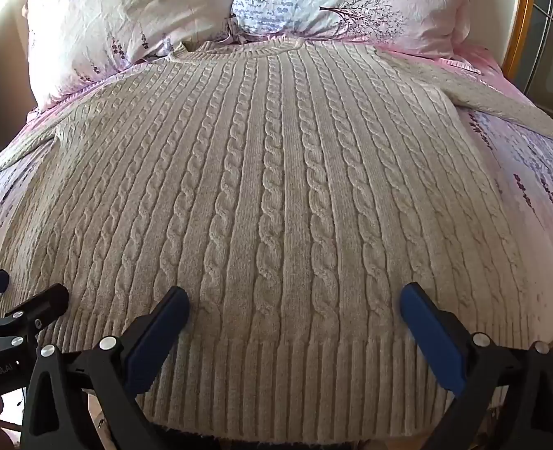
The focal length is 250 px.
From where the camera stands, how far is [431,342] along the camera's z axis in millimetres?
70

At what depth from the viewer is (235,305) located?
0.346ft

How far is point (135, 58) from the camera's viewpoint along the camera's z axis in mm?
323

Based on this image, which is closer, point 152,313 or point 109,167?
point 152,313

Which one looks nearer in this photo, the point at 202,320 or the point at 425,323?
the point at 425,323

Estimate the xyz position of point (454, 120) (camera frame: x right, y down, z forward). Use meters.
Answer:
(0.153, -0.090, 0.166)

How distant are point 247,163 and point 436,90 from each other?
19.5 centimetres

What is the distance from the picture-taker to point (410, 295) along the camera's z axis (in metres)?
0.090

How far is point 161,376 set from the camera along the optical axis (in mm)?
88

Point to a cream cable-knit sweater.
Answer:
(279, 177)

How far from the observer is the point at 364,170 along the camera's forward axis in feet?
0.468

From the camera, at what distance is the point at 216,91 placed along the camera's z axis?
0.223 meters

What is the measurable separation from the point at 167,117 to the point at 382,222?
0.200 meters

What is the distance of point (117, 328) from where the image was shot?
0.325 ft

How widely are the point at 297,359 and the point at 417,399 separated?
2.16 inches

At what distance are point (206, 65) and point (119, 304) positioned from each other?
303 mm

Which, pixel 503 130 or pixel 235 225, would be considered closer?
pixel 235 225

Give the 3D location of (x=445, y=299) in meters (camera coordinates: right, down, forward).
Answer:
(0.076, 0.035, 0.093)
